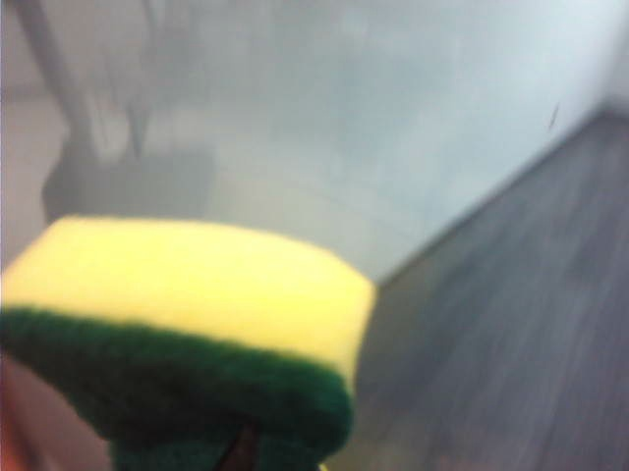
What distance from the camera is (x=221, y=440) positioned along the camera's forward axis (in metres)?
0.094

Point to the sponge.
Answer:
(187, 333)

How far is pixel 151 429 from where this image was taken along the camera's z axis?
0.327 feet
